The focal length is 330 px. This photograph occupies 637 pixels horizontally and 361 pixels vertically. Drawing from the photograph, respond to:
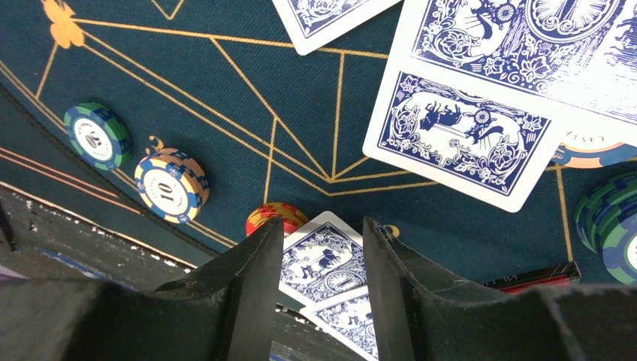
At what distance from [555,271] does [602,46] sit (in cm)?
9.4

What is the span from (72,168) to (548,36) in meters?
0.287

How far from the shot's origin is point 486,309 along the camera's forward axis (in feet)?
0.140

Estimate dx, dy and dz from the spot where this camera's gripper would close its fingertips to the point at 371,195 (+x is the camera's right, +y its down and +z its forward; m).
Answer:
(0.024, -0.021, 0.008)

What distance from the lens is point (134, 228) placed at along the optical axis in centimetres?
24.8

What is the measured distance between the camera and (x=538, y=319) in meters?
0.034

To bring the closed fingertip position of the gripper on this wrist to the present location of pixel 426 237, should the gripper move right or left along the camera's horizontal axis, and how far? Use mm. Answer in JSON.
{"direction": "right", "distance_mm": 52}

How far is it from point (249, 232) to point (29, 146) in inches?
7.51

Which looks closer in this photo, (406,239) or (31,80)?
(406,239)

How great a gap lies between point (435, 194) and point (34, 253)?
15.22 inches

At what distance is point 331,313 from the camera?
0.197 meters

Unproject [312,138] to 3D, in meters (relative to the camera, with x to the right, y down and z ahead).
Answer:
(-0.005, -0.021, 0.151)

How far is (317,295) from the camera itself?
189 millimetres

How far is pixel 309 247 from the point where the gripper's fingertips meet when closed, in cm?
2.2

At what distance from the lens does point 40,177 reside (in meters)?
0.256

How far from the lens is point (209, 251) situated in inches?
8.77

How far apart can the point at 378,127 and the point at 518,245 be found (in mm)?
83

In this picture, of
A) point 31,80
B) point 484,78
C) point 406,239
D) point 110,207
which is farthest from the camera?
point 110,207

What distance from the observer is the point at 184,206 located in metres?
0.175

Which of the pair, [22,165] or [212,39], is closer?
[212,39]

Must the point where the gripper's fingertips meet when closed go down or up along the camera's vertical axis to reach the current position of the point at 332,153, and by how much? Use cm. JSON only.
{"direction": "up", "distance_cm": 4.1}

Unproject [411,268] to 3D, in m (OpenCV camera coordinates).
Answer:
(0.023, 0.023, 0.088)

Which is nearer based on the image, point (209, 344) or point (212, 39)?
point (209, 344)

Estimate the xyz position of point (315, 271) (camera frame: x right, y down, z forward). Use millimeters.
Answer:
(-5, 47, 176)

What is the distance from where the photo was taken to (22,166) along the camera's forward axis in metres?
0.256

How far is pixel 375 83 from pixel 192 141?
0.344ft

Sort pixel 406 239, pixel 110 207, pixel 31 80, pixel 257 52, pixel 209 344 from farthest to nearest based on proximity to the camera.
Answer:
pixel 110 207 → pixel 31 80 → pixel 406 239 → pixel 257 52 → pixel 209 344
